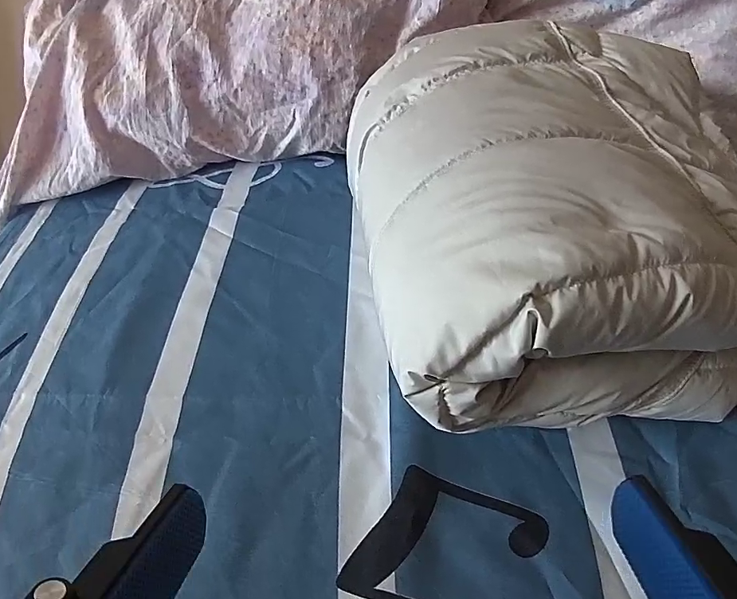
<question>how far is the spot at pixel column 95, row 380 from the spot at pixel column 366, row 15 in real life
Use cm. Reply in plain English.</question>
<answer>Going straight from the spot at pixel column 366, row 15 to the spot at pixel column 95, row 380 covers 38.8 cm.</answer>
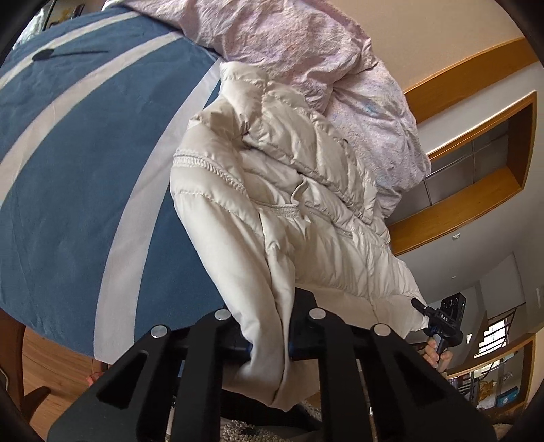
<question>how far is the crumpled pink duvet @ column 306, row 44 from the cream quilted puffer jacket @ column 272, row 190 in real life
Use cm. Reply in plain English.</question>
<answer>Going straight from the cream quilted puffer jacket @ column 272, row 190 to the crumpled pink duvet @ column 306, row 44 covers 41.3 cm.</answer>
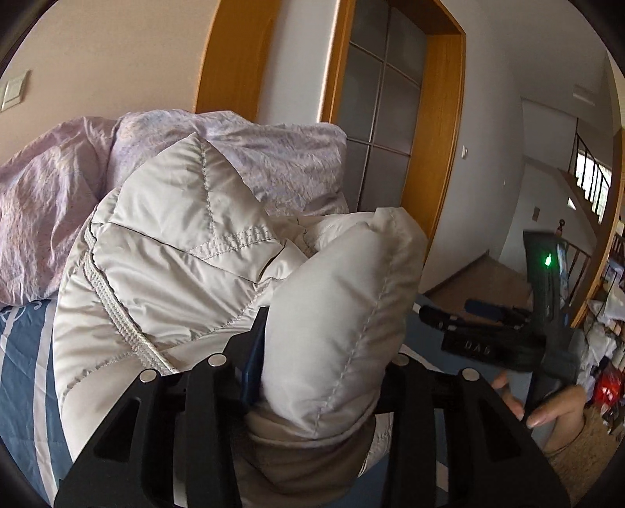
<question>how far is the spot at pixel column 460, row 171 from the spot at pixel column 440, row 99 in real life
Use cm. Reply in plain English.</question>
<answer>Going straight from the spot at pixel column 440, row 99 to the spot at pixel column 460, row 171 covers 48.6 cm.</answer>
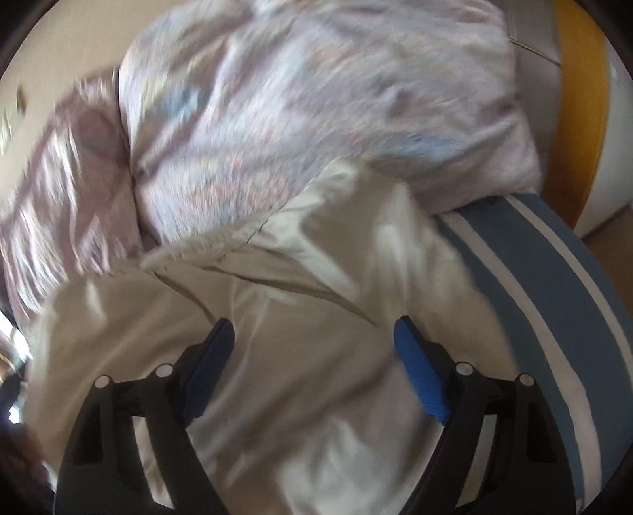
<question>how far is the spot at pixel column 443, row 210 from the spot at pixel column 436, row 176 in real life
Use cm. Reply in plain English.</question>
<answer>Going straight from the spot at pixel column 436, row 176 to the spot at pixel column 443, row 210 covers 5.8 cm.</answer>
